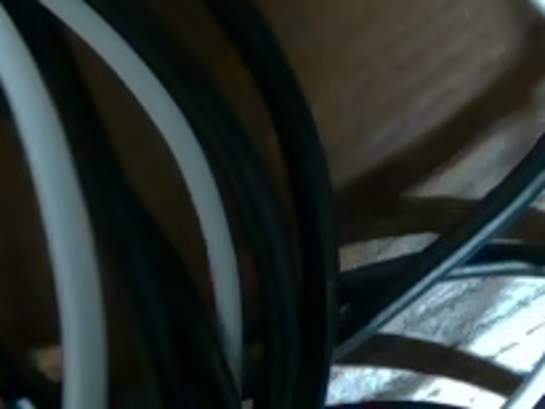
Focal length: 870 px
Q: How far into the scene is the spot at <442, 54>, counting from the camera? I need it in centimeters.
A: Somewhere near 11.1 cm.
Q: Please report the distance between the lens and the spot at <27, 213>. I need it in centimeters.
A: Estimated at 12.1 cm.
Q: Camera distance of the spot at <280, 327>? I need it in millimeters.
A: It's about 103 mm away.
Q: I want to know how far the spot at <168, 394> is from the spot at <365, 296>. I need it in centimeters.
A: ~3.0 cm
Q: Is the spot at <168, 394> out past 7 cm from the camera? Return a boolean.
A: True
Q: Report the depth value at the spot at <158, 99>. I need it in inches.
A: The camera is 3.5 in from the spot at <158, 99>.
